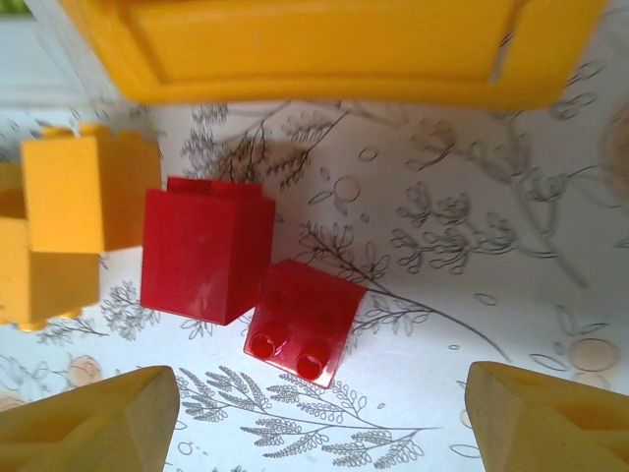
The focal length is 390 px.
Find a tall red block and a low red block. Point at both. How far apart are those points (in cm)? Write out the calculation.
Tall red block: pixel (204, 255), depth ≈ 11.4 cm
Low red block: pixel (305, 317), depth ≈ 12.0 cm
Offset across the image ≈ 3.6 cm
Depth offset = 12.0 − 11.4 = 0.6 cm
Distance = √(offset across the image² + depth offset²) = √(3.6² + 0.6²) = 3.6 cm
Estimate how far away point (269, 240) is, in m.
0.140
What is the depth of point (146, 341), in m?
0.162
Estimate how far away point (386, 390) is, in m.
0.137
